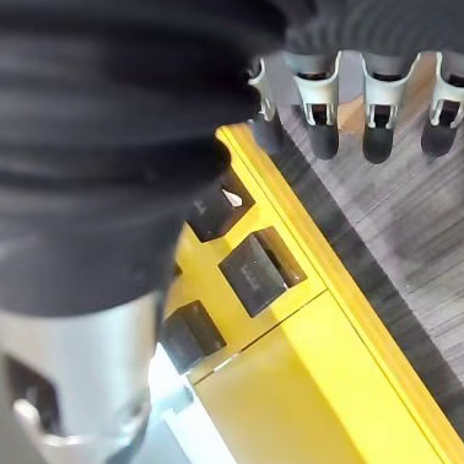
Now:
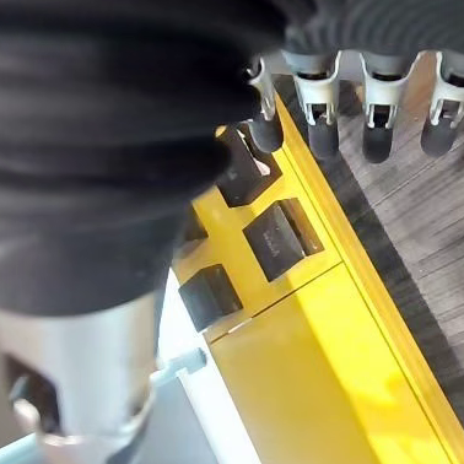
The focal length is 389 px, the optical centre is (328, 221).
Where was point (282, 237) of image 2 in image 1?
[261, 269]
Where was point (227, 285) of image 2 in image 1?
[208, 323]
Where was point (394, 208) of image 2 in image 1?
[375, 224]
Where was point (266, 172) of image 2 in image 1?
[238, 203]
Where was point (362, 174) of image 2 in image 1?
[339, 193]
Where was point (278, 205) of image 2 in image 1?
[253, 237]
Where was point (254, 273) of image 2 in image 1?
[235, 309]
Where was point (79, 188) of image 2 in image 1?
on the gripper
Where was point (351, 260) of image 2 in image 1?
[336, 285]
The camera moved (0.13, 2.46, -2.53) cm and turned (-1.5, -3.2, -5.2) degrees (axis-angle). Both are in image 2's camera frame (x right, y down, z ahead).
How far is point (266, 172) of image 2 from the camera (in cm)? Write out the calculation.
Same point in image 1: (238, 203)
Lens distortion: small
Corrected for the turn = (238, 203) rotated by (1.5, 3.2, 5.2) degrees = (263, 186)
Parallax in y = 186 - 172 = 14 px
Pixels from centre = 186 - 221 = -35 px
Depth = (focal length * move down - pixels from centre * move ahead) / parallax = (389 * 2.46 - (-35) * (-2.53)) / 14 = (956.94 - 88.55) / 14 = 868.39 / 14 = 62.0 cm
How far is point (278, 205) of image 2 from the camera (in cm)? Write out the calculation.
Same point in image 1: (253, 237)
Lens distortion: small
Corrected for the turn = (253, 237) rotated by (1.5, 3.2, 5.2) degrees = (275, 221)
Parallax in y = 221 - 205 = 16 px
Pixels from centre = 221 - 221 = 0 px
Depth = (focal length * move down - pixels from centre * move ahead) / parallax = (389 * 2.46 - 0 * (-2.53)) / 16 = (956.94 - 0) / 16 = 956.94 / 16 = 59.8 cm
